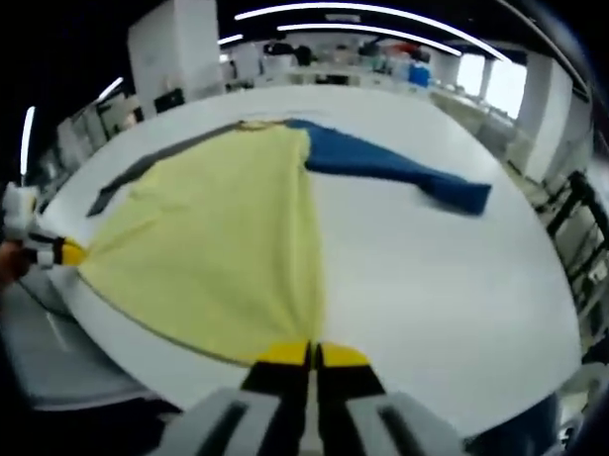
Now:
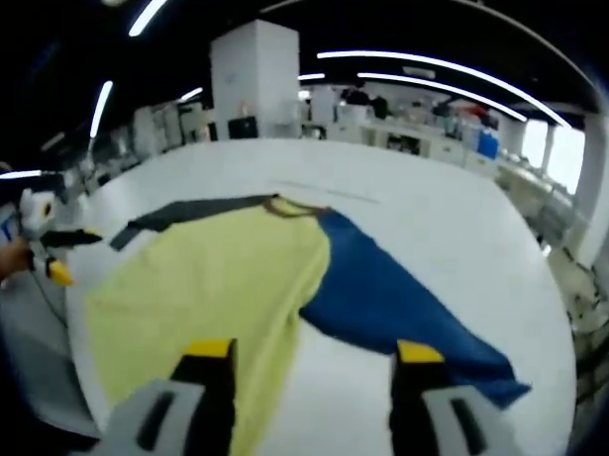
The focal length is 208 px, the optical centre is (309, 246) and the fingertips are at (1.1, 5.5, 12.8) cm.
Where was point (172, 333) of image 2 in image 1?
[194, 220]
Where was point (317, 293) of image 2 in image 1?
[310, 155]
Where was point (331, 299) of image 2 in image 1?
[323, 156]
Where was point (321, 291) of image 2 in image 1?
[312, 153]
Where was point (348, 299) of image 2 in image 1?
[335, 154]
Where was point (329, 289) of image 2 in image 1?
[318, 152]
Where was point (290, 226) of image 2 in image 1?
[265, 133]
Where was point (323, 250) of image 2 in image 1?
[302, 137]
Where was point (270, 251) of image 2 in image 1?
[258, 147]
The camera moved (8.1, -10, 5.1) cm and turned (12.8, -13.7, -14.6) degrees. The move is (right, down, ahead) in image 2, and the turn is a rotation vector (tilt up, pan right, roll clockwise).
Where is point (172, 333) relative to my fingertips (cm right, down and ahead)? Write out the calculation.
Same point in image 1: (194, 220)
Lens distortion: too large to triangulate
Depth: about 17.5 cm
Right of the camera: about -14.8 cm
Down from the camera: about 9.5 cm
From the fingertips = (right, down, depth) - fingertips = (-14.8, 9.5, 17.5) - (1.1, 5.5, 12.8) = (-15.9, 4.0, 4.7) cm
If I closed now, would that point be between the fingertips? no
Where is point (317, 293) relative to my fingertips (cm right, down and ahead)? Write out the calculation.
Same point in image 1: (310, 155)
Lens distortion: too large to triangulate
Depth: about 21.6 cm
Right of the camera = (x - centre x) * depth / focal length = (317 - 309) * 21.6 / 208 = 0.8 cm
Down from the camera = (y - centre y) * depth / focal length = (293 - 246) * 21.6 / 208 = 4.9 cm
From the fingertips = (right, down, depth) - fingertips = (0.8, 4.9, 21.6) - (1.1, 5.5, 12.8) = (-0.3, -0.6, 8.8) cm
If I closed now, would that point be between the fingertips? no
